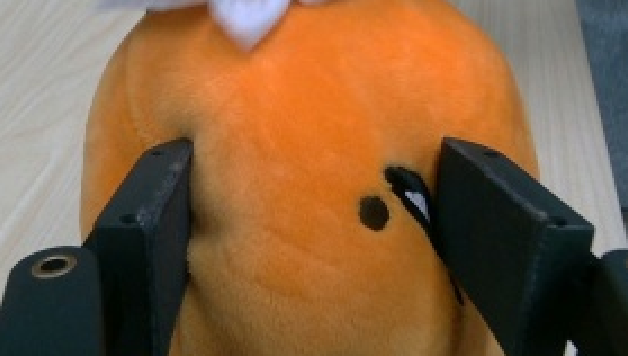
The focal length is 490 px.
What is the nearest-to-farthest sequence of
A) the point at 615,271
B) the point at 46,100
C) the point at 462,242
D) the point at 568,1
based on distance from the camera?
the point at 615,271, the point at 462,242, the point at 46,100, the point at 568,1

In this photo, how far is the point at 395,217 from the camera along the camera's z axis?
88 millimetres

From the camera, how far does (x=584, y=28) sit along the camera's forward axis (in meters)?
1.364

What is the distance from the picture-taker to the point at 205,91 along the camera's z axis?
0.086 m

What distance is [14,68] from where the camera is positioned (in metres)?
0.237

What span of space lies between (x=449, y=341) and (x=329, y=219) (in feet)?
0.099

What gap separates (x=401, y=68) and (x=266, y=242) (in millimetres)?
42

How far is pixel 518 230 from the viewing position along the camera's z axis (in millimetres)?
74

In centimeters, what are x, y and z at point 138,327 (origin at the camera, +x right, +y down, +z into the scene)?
(-2.5, 2.1, 6.9)

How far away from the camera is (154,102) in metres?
0.090

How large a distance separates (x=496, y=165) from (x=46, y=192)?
6.99 inches

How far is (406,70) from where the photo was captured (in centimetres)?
9.4

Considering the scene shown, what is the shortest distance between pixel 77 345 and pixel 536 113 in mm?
220

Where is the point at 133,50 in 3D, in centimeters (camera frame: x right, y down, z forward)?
(-3.6, -2.6, 9.5)

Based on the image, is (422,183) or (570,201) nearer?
(422,183)

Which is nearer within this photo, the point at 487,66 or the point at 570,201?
the point at 487,66

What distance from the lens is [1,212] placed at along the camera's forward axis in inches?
7.34

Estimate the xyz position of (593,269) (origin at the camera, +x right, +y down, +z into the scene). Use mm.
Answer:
(38, 12, 70)

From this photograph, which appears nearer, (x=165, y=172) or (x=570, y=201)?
(x=165, y=172)

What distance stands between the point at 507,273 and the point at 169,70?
0.067 m

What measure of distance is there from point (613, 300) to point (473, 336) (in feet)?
0.109

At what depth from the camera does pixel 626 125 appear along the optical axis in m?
1.158

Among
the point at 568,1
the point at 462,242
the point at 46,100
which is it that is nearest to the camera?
the point at 462,242
